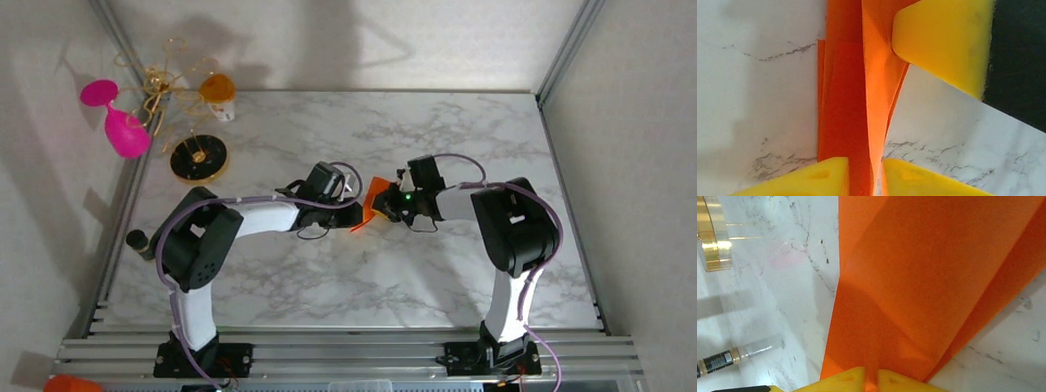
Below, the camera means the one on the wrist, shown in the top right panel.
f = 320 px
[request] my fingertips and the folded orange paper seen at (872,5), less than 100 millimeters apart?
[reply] Yes.
